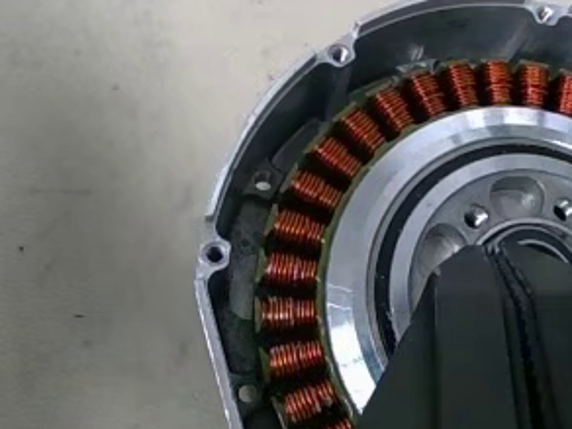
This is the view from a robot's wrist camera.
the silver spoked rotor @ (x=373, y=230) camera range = 111 millimeters
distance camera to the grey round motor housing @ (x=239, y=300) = 109 millimeters
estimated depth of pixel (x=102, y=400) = 124 millimeters
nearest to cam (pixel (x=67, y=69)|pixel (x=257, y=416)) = Pixel (x=257, y=416)
